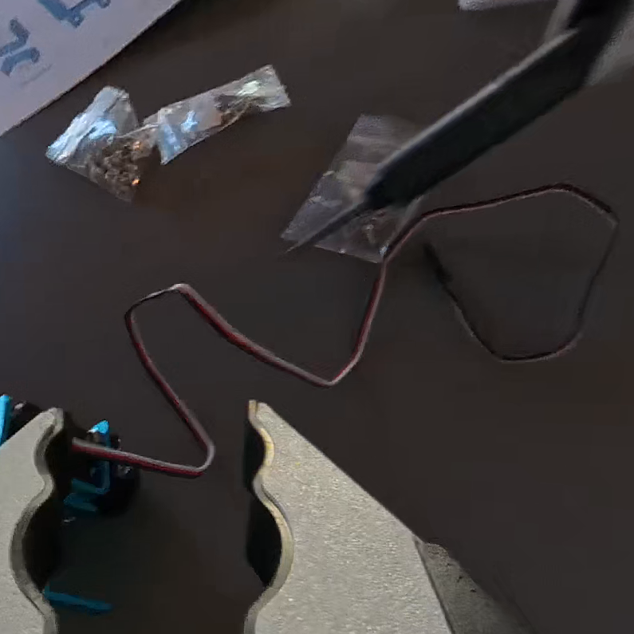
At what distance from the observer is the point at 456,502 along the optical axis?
0.202 metres

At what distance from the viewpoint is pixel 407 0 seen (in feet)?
1.127

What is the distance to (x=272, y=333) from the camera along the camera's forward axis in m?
0.242

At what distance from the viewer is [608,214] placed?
0.864 feet

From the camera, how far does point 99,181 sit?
0.294 meters

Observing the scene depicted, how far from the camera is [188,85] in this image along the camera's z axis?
32.7 centimetres

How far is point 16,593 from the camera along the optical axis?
7.2 centimetres

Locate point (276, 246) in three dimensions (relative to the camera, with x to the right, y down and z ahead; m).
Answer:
(-0.019, -0.024, 0.266)

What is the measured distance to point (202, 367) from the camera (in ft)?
0.770

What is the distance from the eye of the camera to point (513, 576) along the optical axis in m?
0.188
